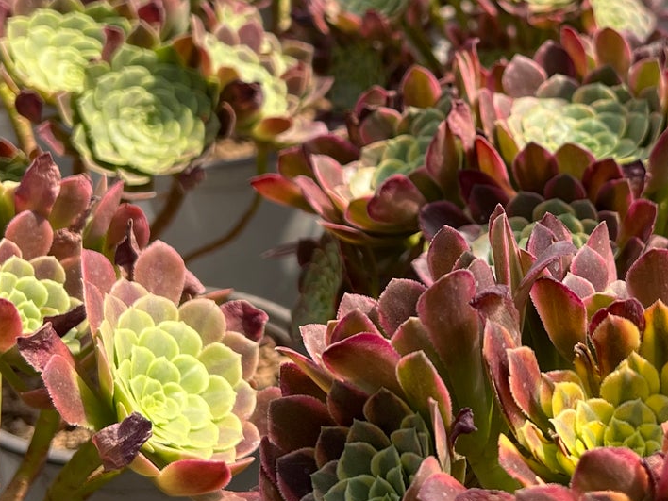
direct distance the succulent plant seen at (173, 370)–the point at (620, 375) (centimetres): 15.5
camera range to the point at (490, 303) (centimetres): 43.2
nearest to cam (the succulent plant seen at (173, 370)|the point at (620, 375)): point at (620, 375)
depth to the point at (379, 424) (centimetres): 44.0
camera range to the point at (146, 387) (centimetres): 49.9
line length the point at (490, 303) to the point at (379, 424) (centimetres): 4.3
